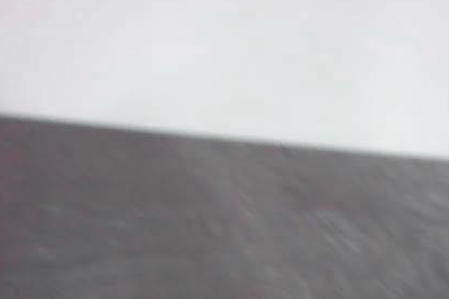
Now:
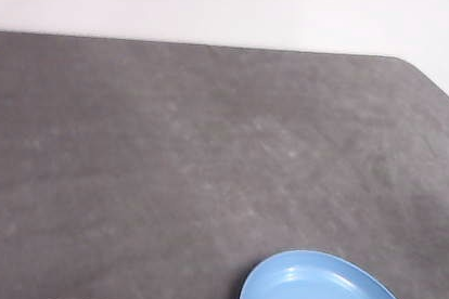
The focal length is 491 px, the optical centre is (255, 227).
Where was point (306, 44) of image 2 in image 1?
[371, 145]
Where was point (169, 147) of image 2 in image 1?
[238, 233]
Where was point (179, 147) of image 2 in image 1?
[246, 234]
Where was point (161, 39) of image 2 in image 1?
[238, 136]
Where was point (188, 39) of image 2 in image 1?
[262, 137]
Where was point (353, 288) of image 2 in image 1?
out of view
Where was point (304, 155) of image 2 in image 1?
[365, 248]
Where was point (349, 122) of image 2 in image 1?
[410, 219]
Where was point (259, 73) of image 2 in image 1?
[325, 169]
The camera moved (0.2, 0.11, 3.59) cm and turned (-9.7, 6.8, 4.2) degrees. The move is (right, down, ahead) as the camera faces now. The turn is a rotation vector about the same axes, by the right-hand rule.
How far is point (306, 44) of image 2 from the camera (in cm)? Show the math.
Match in image 1: (371, 145)
Lens distortion: small
Corrected for the turn = (371, 145) rotated by (9.7, -6.8, -4.2) degrees = (305, 52)
Parallax in y = 52 − 44 = 8 px, too small to triangulate
Depth ≈ 96.8 cm
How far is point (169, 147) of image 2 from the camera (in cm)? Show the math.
Match in image 1: (238, 233)
Lens distortion: small
Corrected for the turn = (238, 233) rotated by (9.7, -6.8, -4.2) degrees = (176, 152)
Parallax in x = 176 − 169 = 7 px, too small to triangulate
Depth ≈ 61.1 cm
